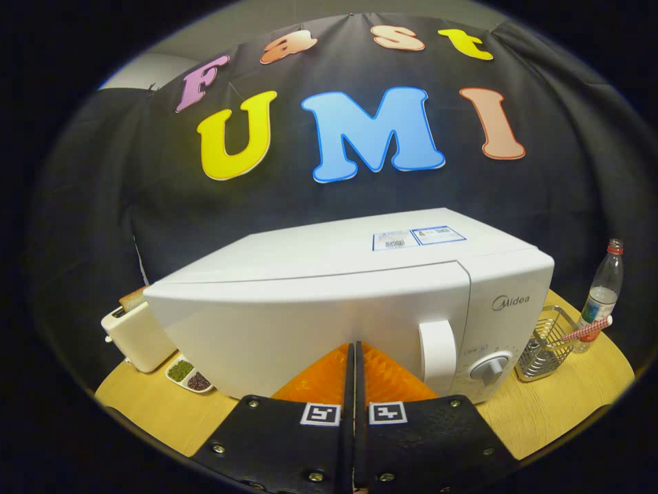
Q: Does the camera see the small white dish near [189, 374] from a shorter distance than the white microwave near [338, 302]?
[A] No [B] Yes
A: [A]
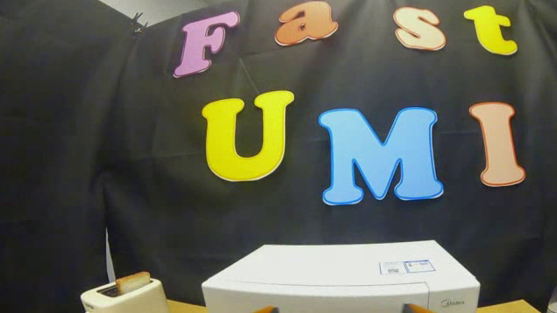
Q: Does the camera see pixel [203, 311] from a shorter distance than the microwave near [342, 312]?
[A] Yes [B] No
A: [B]
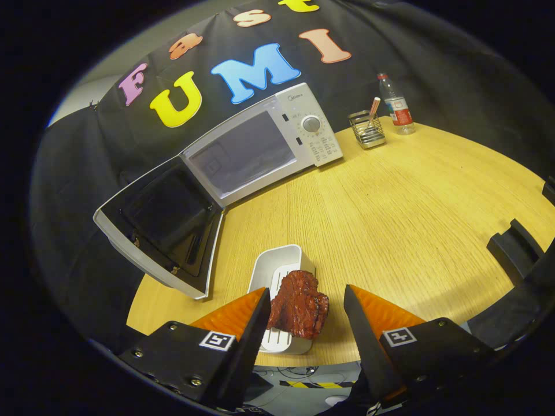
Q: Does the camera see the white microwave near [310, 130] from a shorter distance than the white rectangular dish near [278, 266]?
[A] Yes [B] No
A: [B]
